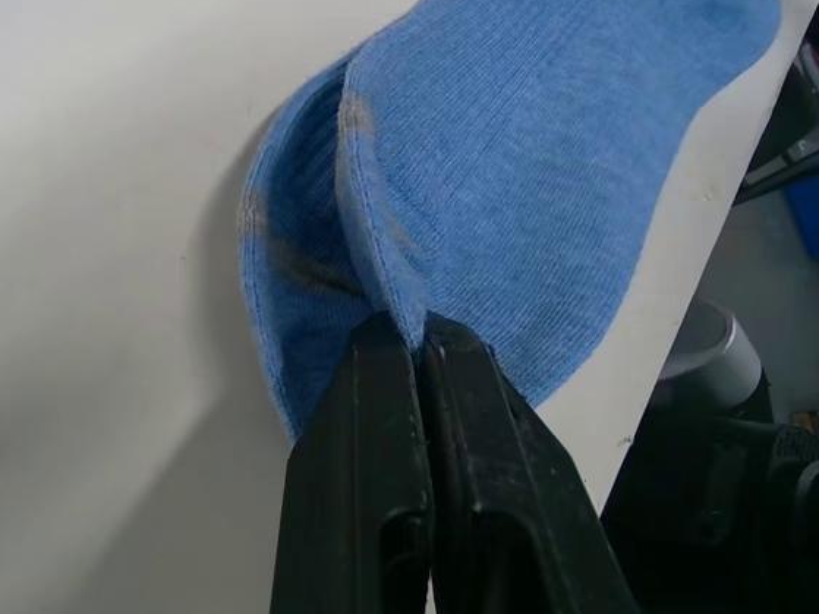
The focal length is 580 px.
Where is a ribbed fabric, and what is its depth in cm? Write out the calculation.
Position in the image: (512, 125)
Edges: (321, 76), (638, 257)
Size in the image = √((638 - 321)² + (257 - 76)²) = 365 px
Real size ≈ 8.6 cm
Depth = focal length · real size / size in the image = 580 · 8.6 / 365 = 13.7 cm
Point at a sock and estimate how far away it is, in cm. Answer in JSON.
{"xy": [302, 289], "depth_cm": 10.3}
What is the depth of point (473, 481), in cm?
5.9
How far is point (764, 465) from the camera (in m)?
0.270
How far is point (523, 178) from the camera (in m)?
0.132
